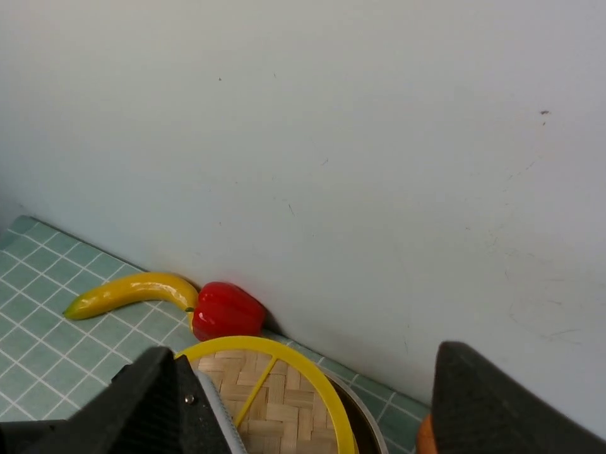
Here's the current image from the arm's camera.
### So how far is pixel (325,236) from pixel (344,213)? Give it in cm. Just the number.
4.7

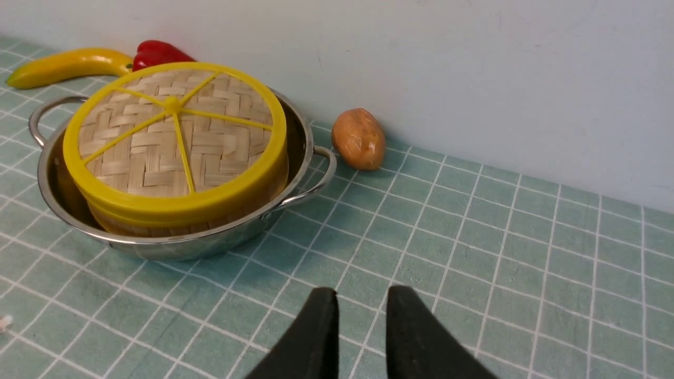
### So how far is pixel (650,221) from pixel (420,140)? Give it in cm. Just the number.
27.8

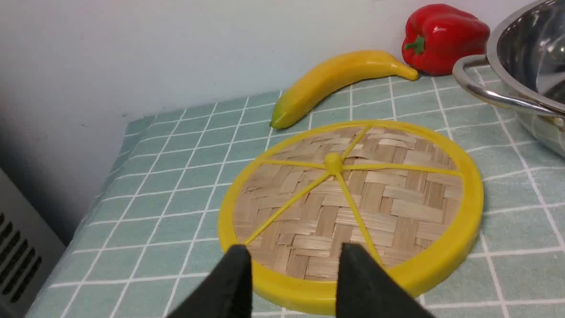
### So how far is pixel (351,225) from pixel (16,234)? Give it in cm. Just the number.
48.4

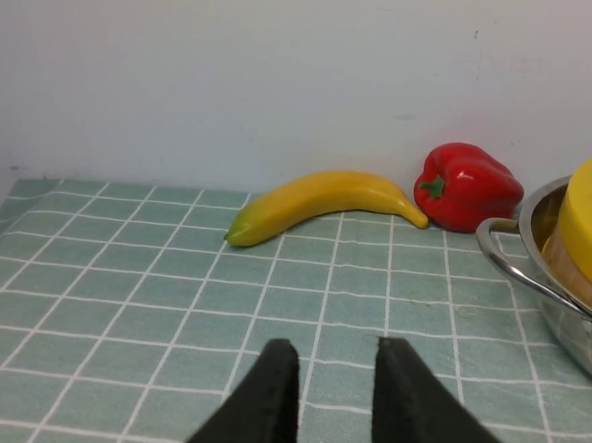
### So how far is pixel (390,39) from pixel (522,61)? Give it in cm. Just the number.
11.4

